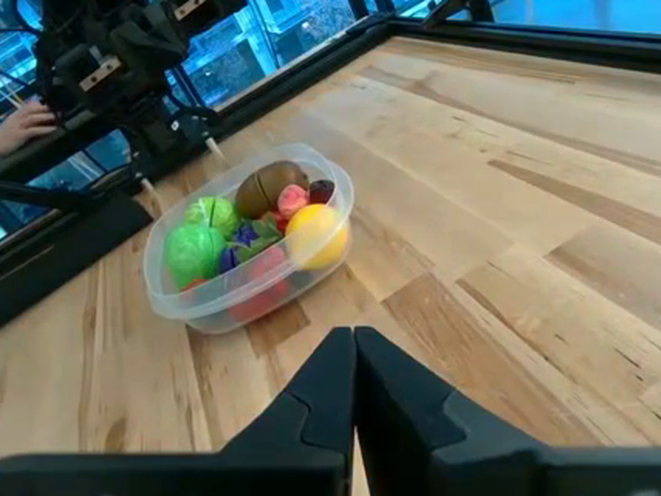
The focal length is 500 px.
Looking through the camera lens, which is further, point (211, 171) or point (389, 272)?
point (211, 171)

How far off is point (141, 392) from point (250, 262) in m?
0.13

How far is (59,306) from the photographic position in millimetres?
524

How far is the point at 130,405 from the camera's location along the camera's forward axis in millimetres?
348

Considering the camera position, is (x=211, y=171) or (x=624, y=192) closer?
(x=624, y=192)

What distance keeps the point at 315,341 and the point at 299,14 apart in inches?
119.13

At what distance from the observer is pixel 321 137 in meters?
0.57

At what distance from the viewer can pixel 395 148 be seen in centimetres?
47.9

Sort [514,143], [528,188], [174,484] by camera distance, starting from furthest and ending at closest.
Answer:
[514,143], [528,188], [174,484]

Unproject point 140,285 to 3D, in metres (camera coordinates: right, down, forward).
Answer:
(-0.186, 0.037, 0.482)

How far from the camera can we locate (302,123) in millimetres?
634

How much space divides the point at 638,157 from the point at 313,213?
21.4 cm

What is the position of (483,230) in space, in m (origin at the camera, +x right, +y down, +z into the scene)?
(0.101, -0.012, 0.338)

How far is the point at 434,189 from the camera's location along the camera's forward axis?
0.40 metres

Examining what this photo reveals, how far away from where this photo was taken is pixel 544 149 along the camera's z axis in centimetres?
38.1

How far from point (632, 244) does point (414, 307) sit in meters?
0.12

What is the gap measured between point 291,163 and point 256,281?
5.57 inches

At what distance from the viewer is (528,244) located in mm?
313

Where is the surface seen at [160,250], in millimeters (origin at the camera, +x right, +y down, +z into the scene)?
(-142, 2, 414)

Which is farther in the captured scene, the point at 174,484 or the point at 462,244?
the point at 462,244

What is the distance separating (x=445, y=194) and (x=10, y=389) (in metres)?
0.41

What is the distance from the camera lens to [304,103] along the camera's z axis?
0.69m

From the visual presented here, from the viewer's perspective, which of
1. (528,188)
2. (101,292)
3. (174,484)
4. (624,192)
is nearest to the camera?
(174,484)
